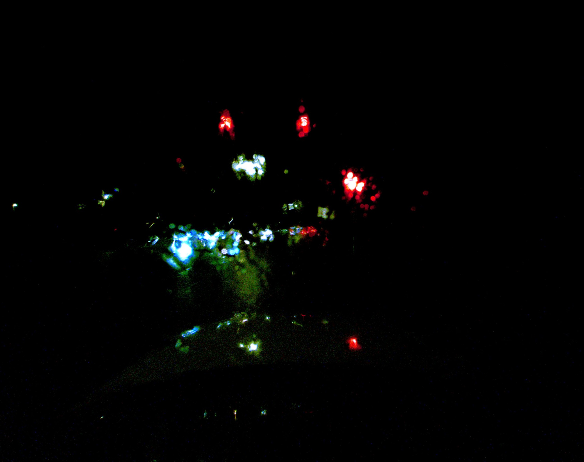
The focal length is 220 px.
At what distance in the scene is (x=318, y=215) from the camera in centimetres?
2458

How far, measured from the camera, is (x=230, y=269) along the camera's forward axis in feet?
28.8

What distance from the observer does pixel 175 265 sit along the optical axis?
9.77 metres

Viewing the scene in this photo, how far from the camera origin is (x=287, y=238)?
70.8 metres

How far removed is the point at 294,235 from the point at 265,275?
208ft

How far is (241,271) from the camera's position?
26.5 ft

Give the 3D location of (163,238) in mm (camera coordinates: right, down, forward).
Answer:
(-21476, 1415, 35306)

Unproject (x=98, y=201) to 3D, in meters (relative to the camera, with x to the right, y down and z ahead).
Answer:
(-23.99, -3.34, 26.47)

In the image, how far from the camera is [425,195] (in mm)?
5137

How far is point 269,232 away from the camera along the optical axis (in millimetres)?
56487

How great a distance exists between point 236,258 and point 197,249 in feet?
24.1

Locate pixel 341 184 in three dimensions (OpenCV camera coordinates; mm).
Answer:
(2040, -1987, 9714)

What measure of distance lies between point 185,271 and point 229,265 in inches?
69.8

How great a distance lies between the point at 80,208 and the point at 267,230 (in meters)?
35.8

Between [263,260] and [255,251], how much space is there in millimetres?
5741

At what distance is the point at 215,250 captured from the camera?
1932 centimetres

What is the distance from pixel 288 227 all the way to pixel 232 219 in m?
51.4

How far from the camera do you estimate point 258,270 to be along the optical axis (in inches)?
333
